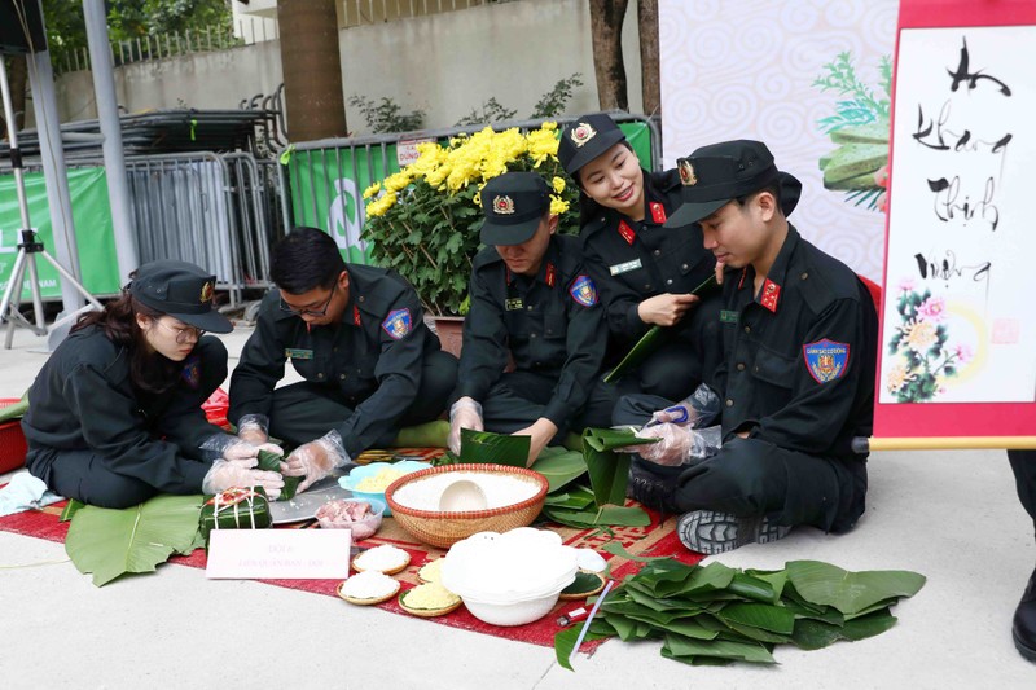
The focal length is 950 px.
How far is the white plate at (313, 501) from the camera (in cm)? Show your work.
Opposite edges: (272, 522), (349, 492)
Real size: about 27.9 cm
Size in pixels = sqrt((349 - 272)^2 + (522 - 492)^2) = 83 px
Depth = focal length * real size / size in pixels = 950 * 27.9 / 83 = 319.3 cm
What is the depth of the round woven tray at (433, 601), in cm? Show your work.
Opposite edges: (397, 601), (461, 601)
Real size: about 16.2 cm
Size in pixels = 461 - 397 = 64 px
Depth = focal length * real size / size in pixels = 950 * 16.2 / 64 = 240.5 cm
